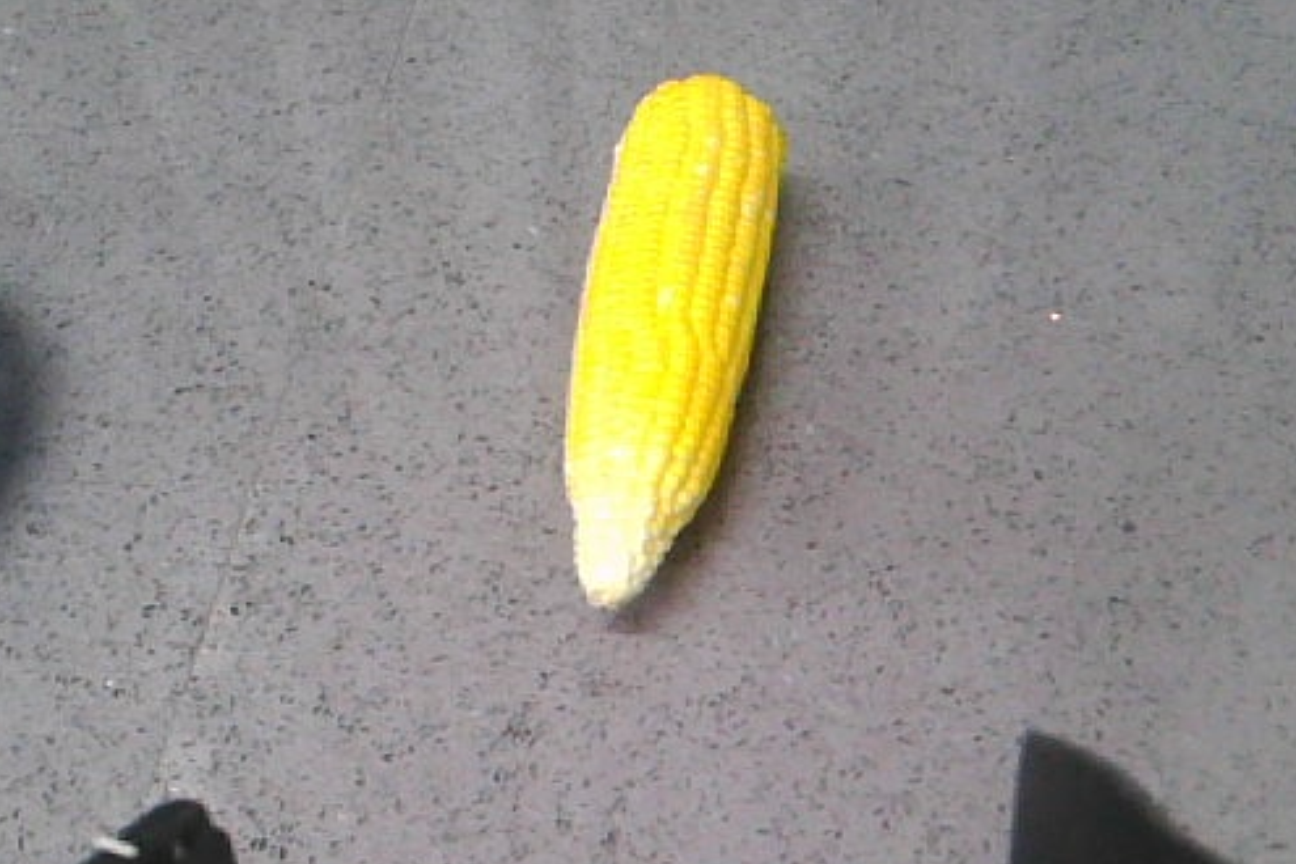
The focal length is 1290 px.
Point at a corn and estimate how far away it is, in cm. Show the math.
Position in the image: (682, 244)
Edges: (579, 325), (746, 358)
Apparent size = √((746 - 579)² + (358 - 325)²) = 170 px
Physical size ≈ 4.5 cm
Distance from the camera = focal length · physical size / apparent size = 1290 · 4.5 / 170 = 34.1 cm
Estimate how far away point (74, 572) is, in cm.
34.3
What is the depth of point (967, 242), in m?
0.41
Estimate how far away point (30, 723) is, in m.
0.32
